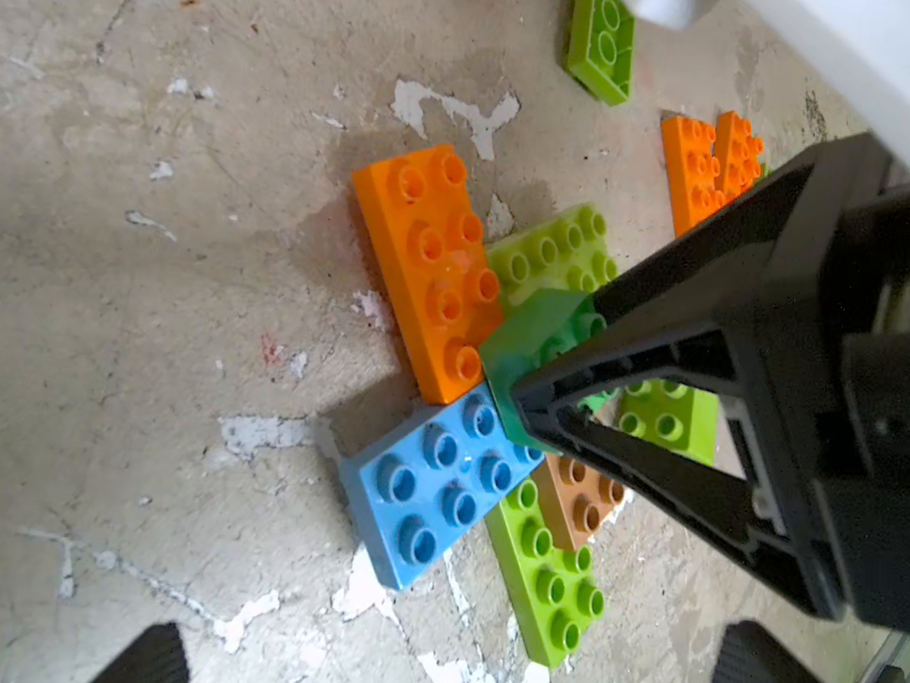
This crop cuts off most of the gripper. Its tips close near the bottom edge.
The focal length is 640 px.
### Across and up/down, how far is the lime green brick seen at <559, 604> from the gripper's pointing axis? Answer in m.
Shift 0.032 metres right and 0.087 metres down.

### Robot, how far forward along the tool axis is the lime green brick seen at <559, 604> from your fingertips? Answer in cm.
Around 8.0 centimetres to go.

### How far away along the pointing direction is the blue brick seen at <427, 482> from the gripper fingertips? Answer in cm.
Still 6.5 centimetres.

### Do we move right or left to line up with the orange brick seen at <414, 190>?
For the orange brick seen at <414, 190>, it's left.

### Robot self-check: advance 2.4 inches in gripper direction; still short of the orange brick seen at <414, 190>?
Yep

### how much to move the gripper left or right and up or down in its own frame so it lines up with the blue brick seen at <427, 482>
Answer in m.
In the tool frame, pointing the fingers straight at the blue brick seen at <427, 482> calls for a shift of 0.009 metres left and 0.026 metres down.

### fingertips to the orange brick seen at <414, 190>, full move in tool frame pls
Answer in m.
Move the gripper 0.013 metres left, 0.034 metres up and 0.107 metres forward.

